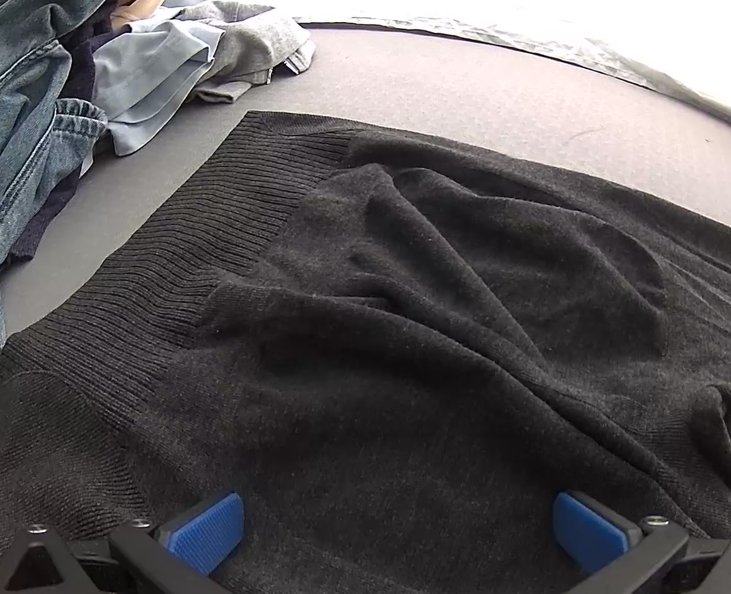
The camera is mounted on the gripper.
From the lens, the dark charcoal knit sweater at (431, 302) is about 174mm away.
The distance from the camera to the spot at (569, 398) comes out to 138mm.
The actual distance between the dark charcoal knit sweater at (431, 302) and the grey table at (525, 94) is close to 263mm.
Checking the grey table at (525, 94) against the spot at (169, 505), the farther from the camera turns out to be the grey table at (525, 94).
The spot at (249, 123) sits 299mm from the camera.
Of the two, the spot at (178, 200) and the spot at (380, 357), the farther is the spot at (178, 200).
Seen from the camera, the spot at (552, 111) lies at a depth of 325mm.
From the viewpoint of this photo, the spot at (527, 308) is 180mm away.
